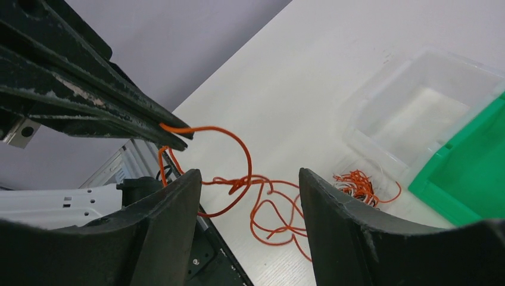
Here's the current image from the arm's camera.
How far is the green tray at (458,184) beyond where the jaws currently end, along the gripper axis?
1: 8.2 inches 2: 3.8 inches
2
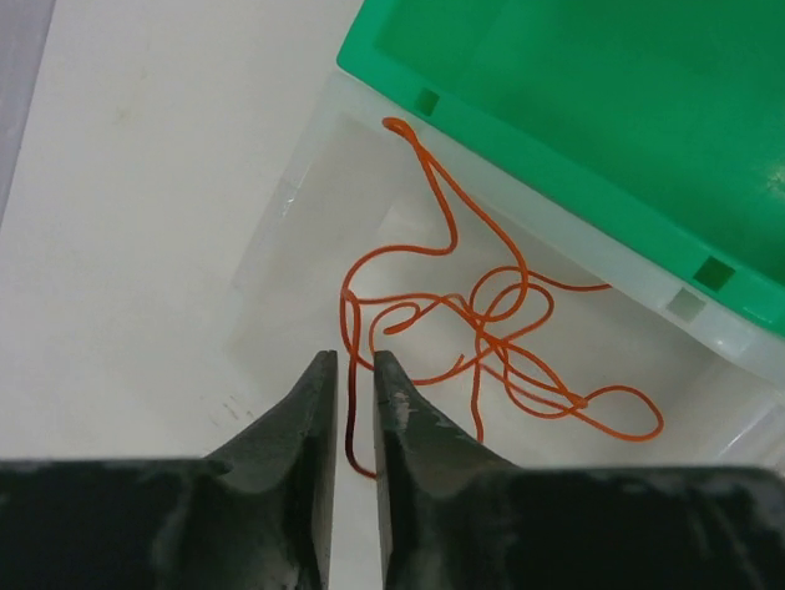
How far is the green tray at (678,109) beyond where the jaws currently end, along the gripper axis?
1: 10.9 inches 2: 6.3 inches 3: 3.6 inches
3
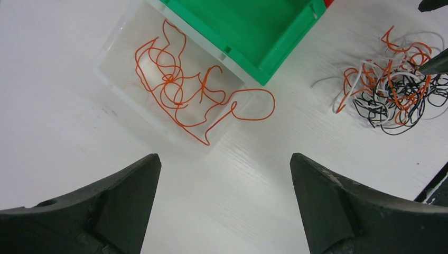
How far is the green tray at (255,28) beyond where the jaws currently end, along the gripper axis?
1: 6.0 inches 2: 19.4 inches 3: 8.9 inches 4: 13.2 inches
3
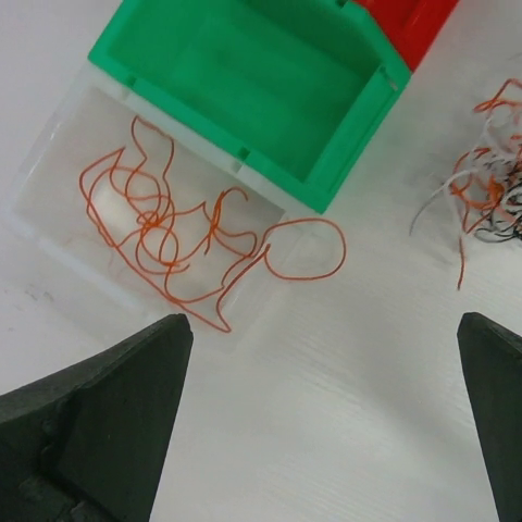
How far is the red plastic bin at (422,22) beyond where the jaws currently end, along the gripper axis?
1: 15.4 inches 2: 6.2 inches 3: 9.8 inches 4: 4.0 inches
3
